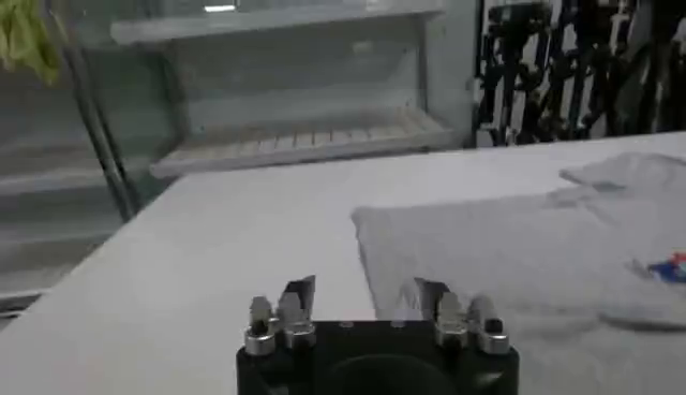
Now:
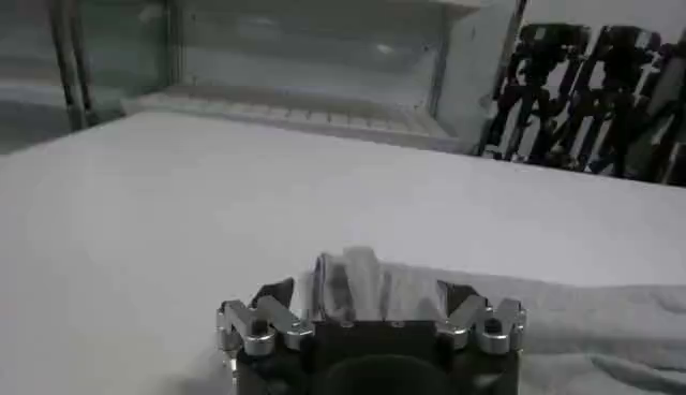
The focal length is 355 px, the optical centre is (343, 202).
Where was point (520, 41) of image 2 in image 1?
[490, 22]
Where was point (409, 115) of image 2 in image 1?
[403, 114]
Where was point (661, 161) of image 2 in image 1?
[650, 100]
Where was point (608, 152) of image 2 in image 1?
[597, 105]
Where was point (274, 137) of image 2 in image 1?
[295, 174]
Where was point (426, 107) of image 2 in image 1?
[416, 103]
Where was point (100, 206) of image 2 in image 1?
[189, 268]
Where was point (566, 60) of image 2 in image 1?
[536, 33]
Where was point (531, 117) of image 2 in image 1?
[515, 93]
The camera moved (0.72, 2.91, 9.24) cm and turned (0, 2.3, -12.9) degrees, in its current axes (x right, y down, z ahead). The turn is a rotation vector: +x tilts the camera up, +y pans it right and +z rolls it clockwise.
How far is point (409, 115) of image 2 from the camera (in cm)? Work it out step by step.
In image 1: (403, 114)
Lens distortion: small
Corrected for the turn = (403, 114) rotated by (0, -2.3, 12.9) degrees = (407, 129)
Shift in y = 129 − 115 = 14 px
Pixels from centre = 129 − 202 = -73 px
Depth = (focal length × move down − pixels from centre × move ahead) / shift = (355 × 2.91 − (-73) × 9.24) / 14 = (1033.05 − (-674.52)) / 14 = 1707.57 / 14 = 122.0 cm
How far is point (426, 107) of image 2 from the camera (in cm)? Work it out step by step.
In image 1: (416, 103)
Lens distortion: small
Corrected for the turn = (416, 103) rotated by (0, -2.3, 12.9) degrees = (421, 121)
Shift in y = 121 − 107 = 14 px
Pixels from centre = 121 − 202 = -81 px
Depth = (focal length × move down − pixels from centre × move ahead) / shift = (355 × 2.91 − (-81) × 9.24) / 14 = (1033.05 − (-748.44)) / 14 = 1781.49 / 14 = 127.2 cm
